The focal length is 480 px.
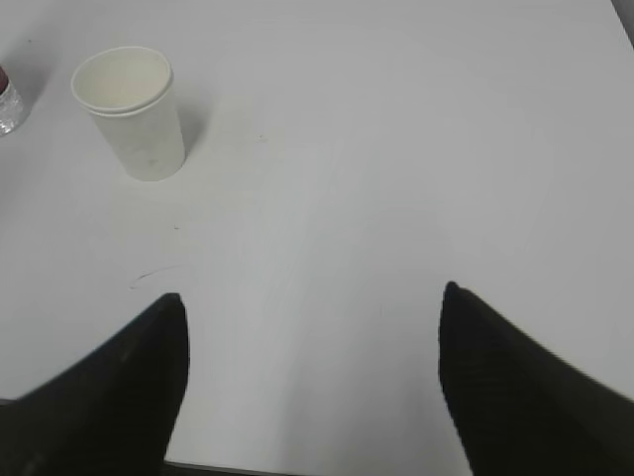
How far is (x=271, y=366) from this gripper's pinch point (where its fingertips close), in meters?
0.217

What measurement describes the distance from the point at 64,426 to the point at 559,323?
0.342 metres

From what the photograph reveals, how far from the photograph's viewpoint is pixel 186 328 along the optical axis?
0.118 m

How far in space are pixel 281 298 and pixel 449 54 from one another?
1.090 ft

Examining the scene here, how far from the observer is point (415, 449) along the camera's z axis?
294mm

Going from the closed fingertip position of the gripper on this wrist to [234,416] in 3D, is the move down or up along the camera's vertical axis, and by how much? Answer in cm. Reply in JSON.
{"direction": "down", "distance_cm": 9.8}

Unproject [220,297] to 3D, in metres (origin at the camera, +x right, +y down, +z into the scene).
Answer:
(-0.072, 0.056, 0.353)

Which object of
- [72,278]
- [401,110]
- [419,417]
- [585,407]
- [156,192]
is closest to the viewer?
[585,407]

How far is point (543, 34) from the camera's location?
0.541 meters

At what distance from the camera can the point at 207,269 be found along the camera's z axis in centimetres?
36.7

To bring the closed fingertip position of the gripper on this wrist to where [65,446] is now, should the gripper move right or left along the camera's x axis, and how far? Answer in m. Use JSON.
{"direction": "left", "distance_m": 0.032}

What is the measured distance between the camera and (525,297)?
1.158ft

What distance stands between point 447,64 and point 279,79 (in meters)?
0.175

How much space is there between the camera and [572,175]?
0.421m

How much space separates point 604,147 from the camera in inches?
17.32

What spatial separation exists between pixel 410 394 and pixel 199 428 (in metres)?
0.134

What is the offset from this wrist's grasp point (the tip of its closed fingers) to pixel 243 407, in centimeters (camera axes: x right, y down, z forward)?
(-4.7, 9.3, 18.8)

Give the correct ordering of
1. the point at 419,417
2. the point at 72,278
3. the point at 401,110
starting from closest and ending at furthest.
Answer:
the point at 419,417, the point at 72,278, the point at 401,110

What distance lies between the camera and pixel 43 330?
13.32 inches

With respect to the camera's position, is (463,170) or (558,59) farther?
(558,59)

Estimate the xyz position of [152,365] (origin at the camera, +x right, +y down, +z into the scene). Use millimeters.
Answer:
(-33, 28, 95)

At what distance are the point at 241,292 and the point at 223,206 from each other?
0.081 m

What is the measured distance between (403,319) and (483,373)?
252mm

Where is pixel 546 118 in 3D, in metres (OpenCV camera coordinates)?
(0.214, -0.096, 0.462)

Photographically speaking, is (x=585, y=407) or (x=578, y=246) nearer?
(x=585, y=407)

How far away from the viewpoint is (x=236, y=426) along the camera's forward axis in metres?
0.302

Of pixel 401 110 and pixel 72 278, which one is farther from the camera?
pixel 401 110
